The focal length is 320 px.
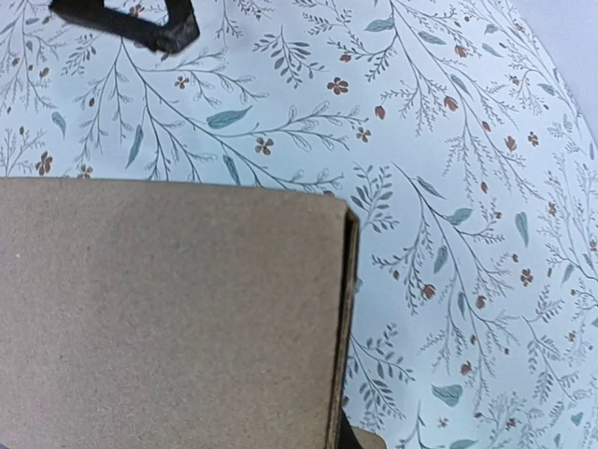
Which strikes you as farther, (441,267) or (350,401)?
(441,267)

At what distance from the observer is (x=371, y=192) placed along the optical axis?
8.99 inches

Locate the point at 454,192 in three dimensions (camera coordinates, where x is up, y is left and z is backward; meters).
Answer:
(0.025, -0.125, -0.238)

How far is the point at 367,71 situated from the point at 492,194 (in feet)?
0.496

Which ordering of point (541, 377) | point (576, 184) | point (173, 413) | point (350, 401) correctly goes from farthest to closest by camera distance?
point (576, 184) > point (541, 377) > point (350, 401) > point (173, 413)

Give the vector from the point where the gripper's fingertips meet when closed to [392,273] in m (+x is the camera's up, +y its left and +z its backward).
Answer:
(0.016, -0.065, -0.128)

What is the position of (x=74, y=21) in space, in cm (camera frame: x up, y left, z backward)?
(9.0, 10.1, -9.8)

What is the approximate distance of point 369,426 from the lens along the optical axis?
0.203 meters

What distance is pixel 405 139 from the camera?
239 millimetres

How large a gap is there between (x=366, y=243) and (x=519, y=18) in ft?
1.269

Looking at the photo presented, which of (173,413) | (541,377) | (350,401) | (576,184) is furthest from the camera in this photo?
(576,184)

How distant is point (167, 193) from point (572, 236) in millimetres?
369

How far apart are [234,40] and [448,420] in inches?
14.28

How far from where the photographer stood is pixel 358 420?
202 mm

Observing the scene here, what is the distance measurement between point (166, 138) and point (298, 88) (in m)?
0.107

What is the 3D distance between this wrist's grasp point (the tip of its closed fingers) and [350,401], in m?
0.139

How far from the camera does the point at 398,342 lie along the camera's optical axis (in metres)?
0.215

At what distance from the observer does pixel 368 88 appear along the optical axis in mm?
242

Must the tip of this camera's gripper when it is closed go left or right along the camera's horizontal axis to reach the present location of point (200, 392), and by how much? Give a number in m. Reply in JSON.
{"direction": "left", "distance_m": 0.018}

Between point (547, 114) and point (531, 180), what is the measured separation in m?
0.099

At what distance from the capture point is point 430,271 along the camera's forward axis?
0.225 meters

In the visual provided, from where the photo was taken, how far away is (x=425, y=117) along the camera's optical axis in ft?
0.803

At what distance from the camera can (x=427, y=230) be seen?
230 millimetres

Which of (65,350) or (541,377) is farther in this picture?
(541,377)

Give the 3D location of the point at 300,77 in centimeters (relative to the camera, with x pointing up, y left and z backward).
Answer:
(11.5, 0.0, -23.6)

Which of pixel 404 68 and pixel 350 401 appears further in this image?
pixel 404 68

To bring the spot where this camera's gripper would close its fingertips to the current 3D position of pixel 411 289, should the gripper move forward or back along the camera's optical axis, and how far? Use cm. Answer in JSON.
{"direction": "forward", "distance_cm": 12.8}
